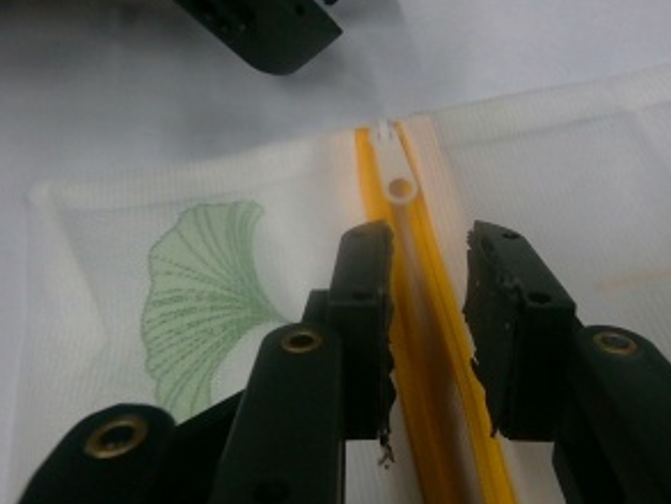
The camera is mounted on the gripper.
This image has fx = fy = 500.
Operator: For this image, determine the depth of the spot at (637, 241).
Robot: around 12cm
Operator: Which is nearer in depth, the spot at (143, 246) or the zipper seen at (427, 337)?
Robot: the zipper seen at (427, 337)
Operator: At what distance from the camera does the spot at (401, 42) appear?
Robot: around 16cm
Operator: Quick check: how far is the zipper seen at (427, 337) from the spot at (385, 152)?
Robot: around 6cm
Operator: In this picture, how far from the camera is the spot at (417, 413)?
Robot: around 9cm
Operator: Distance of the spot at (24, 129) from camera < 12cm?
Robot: no
